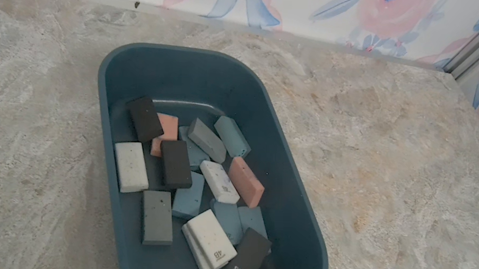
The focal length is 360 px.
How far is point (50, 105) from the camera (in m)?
0.340
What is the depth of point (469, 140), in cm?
59.1
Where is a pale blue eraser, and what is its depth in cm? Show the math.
Position in the image: (225, 125)
Edge pixels: (219, 117), (242, 156)
Size in pixels = sqrt((242 - 219)^2 + (156 - 117)^2) = 45 px
True size ≈ 4.9 cm
Distance from the camera = focal length * true size / size in pixels = 360 * 4.9 / 45 = 39.2 cm
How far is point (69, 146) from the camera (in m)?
0.326
